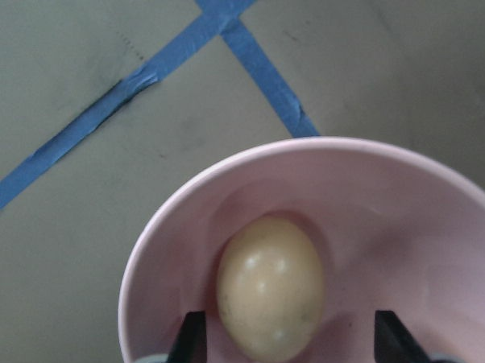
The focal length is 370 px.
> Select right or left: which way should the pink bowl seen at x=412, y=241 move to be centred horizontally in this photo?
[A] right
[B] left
B
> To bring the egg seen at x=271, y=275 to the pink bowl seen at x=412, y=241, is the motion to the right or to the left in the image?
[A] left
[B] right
B
